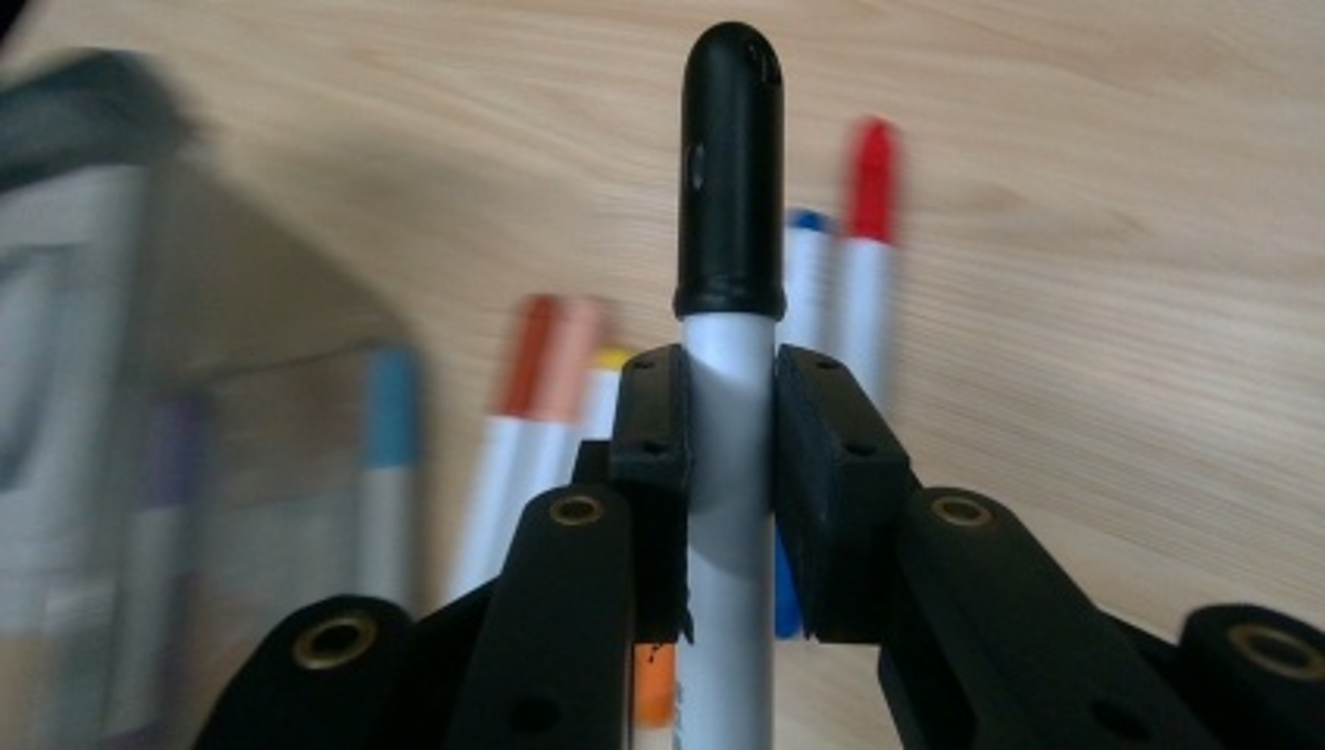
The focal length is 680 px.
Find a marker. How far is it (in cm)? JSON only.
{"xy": [864, 329], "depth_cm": 21.1}
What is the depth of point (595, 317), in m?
0.242
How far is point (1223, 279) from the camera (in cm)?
19.9
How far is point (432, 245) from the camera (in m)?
0.286
